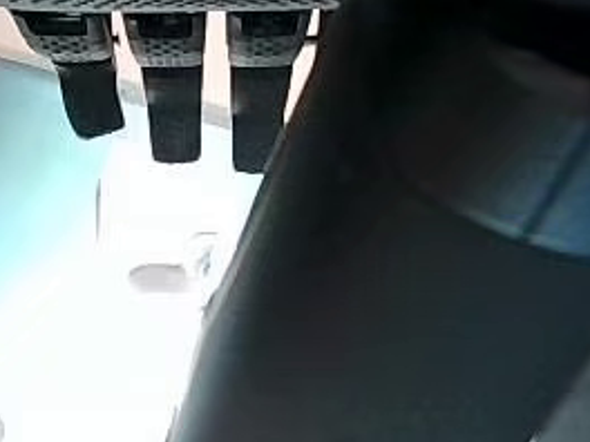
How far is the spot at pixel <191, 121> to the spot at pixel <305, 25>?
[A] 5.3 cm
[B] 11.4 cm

[A]

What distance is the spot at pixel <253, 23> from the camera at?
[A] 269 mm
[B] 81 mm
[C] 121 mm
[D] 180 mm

[C]

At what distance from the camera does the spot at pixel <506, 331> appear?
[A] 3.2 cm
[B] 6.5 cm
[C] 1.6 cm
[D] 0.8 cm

[B]

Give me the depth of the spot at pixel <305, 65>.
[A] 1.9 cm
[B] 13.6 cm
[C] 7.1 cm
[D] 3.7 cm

[B]

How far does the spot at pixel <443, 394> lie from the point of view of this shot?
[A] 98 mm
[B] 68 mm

[B]

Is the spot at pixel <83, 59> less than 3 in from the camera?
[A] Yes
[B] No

[B]

